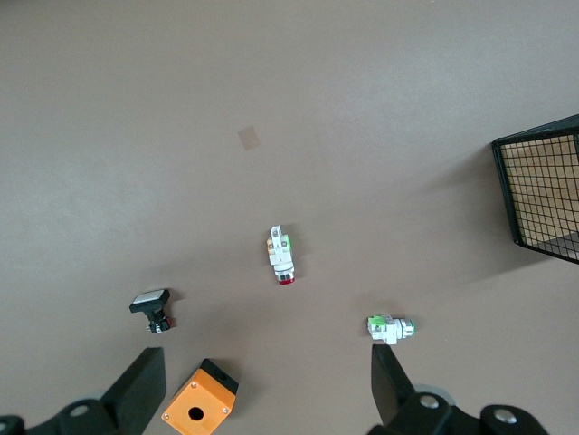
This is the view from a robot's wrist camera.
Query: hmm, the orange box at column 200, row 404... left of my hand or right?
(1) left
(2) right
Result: 1
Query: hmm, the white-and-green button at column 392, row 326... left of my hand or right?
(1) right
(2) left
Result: 1
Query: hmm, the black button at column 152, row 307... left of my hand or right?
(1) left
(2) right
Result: 1
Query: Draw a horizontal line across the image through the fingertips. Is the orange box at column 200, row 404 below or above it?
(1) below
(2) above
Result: 1
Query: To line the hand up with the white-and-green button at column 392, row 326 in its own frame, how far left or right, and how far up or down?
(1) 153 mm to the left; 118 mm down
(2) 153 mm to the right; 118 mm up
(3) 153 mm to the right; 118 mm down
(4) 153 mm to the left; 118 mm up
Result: 3
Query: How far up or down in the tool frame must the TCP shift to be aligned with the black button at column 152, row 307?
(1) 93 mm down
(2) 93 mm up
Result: 1
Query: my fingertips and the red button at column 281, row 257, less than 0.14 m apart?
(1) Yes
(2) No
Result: 2
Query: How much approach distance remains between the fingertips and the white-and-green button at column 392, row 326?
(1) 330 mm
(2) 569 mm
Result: 1
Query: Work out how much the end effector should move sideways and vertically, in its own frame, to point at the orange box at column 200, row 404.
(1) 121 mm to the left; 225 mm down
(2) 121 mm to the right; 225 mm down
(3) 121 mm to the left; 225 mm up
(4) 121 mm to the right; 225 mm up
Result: 1
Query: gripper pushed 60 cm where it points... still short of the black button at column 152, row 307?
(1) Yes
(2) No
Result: 2
